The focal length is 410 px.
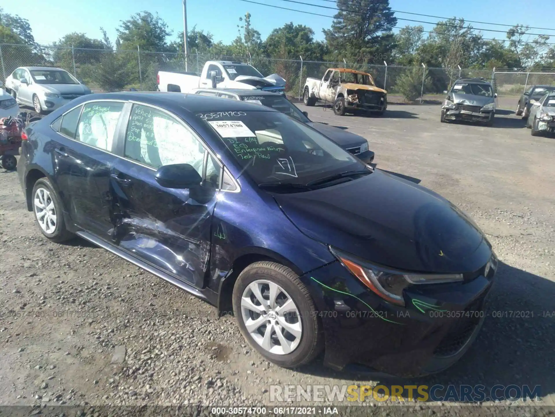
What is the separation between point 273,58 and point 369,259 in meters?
30.3

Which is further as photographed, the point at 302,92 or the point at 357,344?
the point at 302,92

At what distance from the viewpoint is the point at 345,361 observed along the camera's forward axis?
8.09 feet

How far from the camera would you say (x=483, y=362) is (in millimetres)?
2875

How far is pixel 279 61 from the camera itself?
2572 centimetres

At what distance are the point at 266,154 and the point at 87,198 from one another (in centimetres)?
178

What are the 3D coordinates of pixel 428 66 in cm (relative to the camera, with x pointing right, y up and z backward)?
(1339, 1260, -3659)

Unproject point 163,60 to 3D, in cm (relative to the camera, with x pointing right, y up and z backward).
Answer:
(-650, 840, -2348)

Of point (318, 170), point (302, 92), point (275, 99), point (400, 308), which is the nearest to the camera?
point (400, 308)

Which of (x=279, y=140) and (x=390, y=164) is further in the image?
(x=390, y=164)

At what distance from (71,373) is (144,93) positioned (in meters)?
2.54

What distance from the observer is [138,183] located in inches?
133

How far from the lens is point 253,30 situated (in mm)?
47531

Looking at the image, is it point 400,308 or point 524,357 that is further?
point 524,357

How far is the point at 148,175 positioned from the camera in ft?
11.0

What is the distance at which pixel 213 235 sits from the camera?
2.93m

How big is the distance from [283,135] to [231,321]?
66.8 inches

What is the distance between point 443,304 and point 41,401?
8.05 feet

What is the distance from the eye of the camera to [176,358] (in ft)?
9.39

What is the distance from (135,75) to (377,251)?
22823 mm

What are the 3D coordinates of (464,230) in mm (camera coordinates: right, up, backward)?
(1387, -164, -3055)

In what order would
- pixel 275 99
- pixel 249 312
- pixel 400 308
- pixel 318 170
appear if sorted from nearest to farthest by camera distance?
pixel 400 308 → pixel 249 312 → pixel 318 170 → pixel 275 99

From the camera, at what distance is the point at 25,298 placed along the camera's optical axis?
353cm
